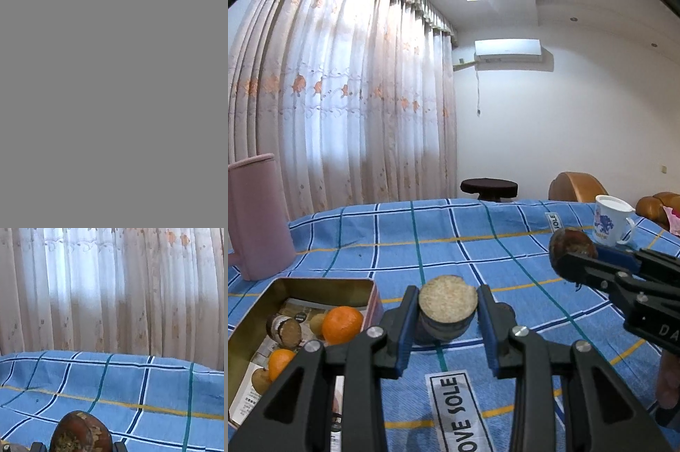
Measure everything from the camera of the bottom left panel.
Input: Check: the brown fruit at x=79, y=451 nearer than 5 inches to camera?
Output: Yes
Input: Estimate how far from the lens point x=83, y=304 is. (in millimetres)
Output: 1343 millimetres
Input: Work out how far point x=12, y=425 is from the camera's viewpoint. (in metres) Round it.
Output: 0.33 metres
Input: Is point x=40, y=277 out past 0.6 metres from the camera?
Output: Yes
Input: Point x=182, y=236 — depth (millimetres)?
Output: 1719 millimetres
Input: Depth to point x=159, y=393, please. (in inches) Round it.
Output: 15 inches
